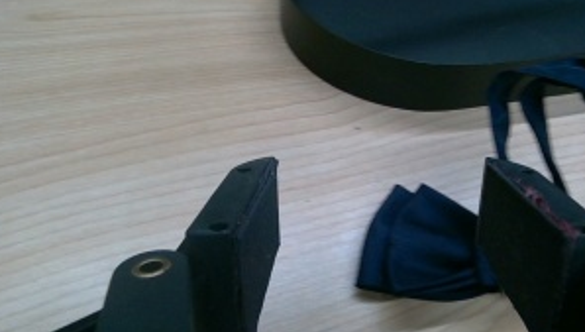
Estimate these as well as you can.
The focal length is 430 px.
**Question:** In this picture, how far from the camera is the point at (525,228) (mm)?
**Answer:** roughly 78 millimetres

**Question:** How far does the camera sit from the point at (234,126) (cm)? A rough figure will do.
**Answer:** roughly 20 centimetres

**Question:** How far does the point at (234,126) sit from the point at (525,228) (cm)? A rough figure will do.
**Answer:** roughly 15 centimetres

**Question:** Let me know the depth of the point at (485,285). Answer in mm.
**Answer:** roughly 145 millimetres

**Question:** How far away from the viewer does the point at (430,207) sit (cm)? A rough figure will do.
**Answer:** roughly 16 centimetres

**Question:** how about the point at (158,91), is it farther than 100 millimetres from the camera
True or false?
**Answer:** true

